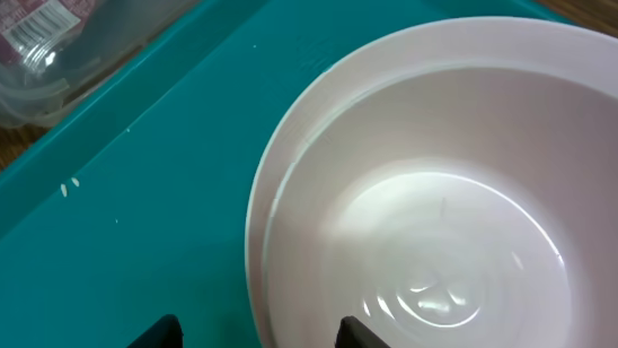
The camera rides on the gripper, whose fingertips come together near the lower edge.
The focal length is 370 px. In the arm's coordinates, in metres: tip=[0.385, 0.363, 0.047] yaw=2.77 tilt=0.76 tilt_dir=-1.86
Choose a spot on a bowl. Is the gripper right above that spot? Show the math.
Bowl: at (441, 259)
Spot straight below the gripper: (262, 334)
Gap right in the picture ≈ 0.068 m
Gap up in the picture ≈ 0.027 m
Picture right, in the arm's axes = (cos(yaw), sin(yaw)) = (cos(2.77), sin(2.77)) = (-0.932, 0.363)
Picture up, in the arm's axes = (-sin(yaw), cos(yaw)) = (-0.363, -0.932)
Move = gap right × picture right + gap up × picture up = 0.068 × (-0.932, 0.363) + 0.027 × (-0.363, -0.932) = (-0.073, 0.000) m
Target = tip + move = (0.385, 0.363) + (-0.073, 0.000) = (0.312, 0.363) m
Length of the move = √((-0.073)² + 0.000²) = 0.073 m
Lined up (within 0.02 m)? 0.073 ≥ 0.02, so no
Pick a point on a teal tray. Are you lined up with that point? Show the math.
Teal tray: at (126, 226)
Spot straight below the gripper: (262, 334)
Gap right in the picture ≈ -0.061 m
Gap up in the picture ≈ 0.044 m
Picture right, in the arm's axes = (cos(yaw), sin(yaw)) = (cos(2.77), sin(2.77)) = (-0.932, 0.363)
Picture up, in the arm's axes = (-sin(yaw), cos(yaw)) = (-0.363, -0.932)
Move = gap right × picture right + gap up × picture up = -0.061 × (-0.932, 0.363) + 0.044 × (-0.363, -0.932) = (0.041, -0.063) m
Target = tip + move = (0.385, 0.363) + (0.041, -0.063) = (0.426, 0.300) m
Length of the move = √(0.041² + (-0.063)²) = 0.075 m
Lined up (within 0.02 m)? 0.075 ≥ 0.02, so no
